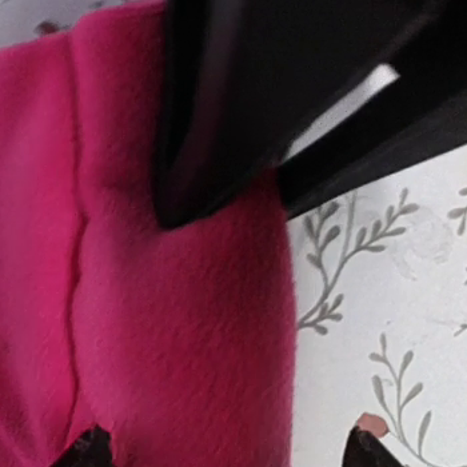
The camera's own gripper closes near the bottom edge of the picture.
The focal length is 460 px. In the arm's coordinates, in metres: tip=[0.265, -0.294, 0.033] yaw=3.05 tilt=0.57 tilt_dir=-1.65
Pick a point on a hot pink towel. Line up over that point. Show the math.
Hot pink towel: at (3, 302)
Going straight down, the gripper lands at: (227, 453)
Error right in the image ≈ -0.063 m
Error up in the image ≈ 0.031 m
Image right, in the arm's axes = (cos(yaw), sin(yaw)) = (cos(3.05), sin(3.05)) = (-0.996, 0.091)
Image up, in the arm's axes = (-sin(yaw), cos(yaw)) = (-0.091, -0.996)
Move = error right · image right + error up · image up = -0.063 · (-0.996, 0.091) + 0.031 · (-0.091, -0.996) = (0.060, -0.037) m
Goal = tip + move = (0.265, -0.294) + (0.060, -0.037) = (0.325, -0.331) m
Length of the move = √(0.060² + (-0.037)²) = 0.070 m
Lined up to begin with (within 0.02 m)? 0.070 ≥ 0.02, so no
